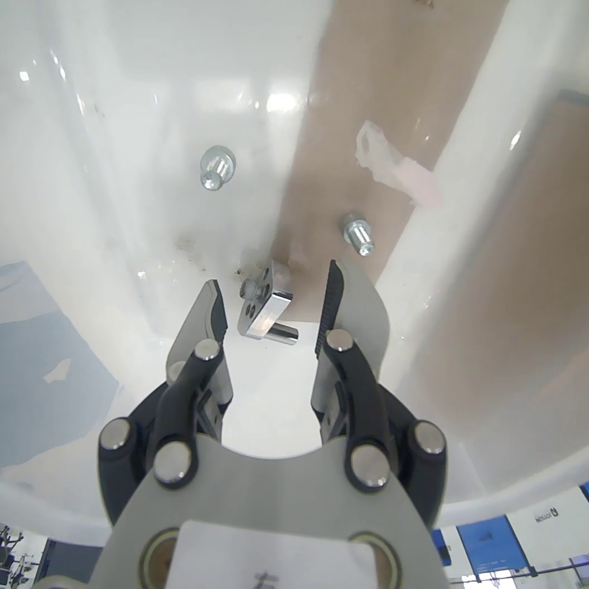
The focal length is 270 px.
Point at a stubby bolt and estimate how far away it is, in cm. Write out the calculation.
Pixel: (357, 230)
Edges: (343, 217), (374, 249)
Span in the image = sqrt((374 - 343)^2 + (249 - 217)^2) = 45 px
Actual span ≈ 2.0 cm
Depth = focal length * actual span / span in the image = 270 * 2.0 / 45 = 12.0 cm
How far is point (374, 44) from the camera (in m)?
0.081
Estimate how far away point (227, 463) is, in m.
0.059
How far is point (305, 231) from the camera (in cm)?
12.4
